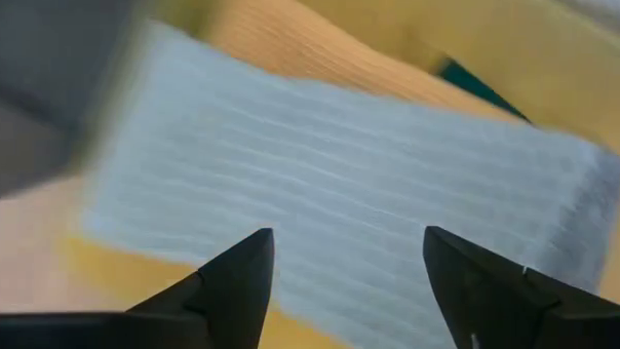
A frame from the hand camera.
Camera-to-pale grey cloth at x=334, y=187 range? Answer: 138 mm
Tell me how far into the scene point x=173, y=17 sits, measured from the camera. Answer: 139 mm
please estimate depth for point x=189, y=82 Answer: 137 mm
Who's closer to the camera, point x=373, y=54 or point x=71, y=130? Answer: point x=373, y=54
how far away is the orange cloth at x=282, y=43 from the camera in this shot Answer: 154 mm
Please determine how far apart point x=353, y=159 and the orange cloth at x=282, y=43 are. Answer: 64 mm
